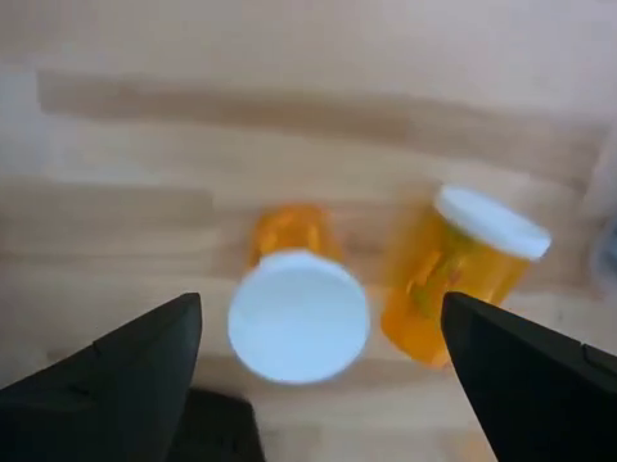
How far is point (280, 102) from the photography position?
0.555 feet

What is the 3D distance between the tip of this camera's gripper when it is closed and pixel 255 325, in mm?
33

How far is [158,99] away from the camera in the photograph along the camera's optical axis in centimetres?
16.5

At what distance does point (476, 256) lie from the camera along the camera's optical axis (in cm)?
16.2

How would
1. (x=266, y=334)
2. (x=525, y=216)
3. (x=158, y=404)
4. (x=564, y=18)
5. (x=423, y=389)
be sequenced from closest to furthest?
(x=158, y=404) < (x=266, y=334) < (x=564, y=18) < (x=525, y=216) < (x=423, y=389)

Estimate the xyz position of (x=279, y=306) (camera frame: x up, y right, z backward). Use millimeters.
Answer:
(-24, -9, -132)

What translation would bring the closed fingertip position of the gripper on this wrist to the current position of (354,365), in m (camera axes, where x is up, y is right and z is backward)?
(-0.051, 0.020, -0.113)

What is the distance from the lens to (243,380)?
0.727 ft

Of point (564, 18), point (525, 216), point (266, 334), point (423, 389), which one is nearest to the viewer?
point (266, 334)

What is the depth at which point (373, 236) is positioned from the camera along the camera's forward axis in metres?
0.195

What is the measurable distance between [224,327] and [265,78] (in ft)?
0.395

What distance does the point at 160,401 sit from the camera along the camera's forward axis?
3.07 inches

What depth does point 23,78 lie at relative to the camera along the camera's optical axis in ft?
0.518

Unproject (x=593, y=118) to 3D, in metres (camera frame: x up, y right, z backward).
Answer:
(0.047, 0.120, -0.181)

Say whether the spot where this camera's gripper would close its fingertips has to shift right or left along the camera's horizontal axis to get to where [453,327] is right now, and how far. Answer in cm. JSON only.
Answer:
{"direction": "right", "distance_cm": 3.1}

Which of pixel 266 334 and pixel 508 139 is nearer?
pixel 266 334

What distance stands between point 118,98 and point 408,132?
120mm

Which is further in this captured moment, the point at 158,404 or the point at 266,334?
the point at 266,334

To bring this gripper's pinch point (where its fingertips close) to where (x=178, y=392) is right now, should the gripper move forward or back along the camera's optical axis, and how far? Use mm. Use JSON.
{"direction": "back", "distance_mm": 22}

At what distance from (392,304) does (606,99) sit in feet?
0.409

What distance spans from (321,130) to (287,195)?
32mm

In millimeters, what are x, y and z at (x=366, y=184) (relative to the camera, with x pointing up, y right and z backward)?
(21, 25, -185)

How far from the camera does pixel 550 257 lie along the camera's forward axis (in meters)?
0.206

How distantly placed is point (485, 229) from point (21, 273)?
20.4 centimetres

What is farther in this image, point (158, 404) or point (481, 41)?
point (481, 41)

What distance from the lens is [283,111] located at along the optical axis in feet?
0.559

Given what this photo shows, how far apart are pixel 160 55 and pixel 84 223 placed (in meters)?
0.082
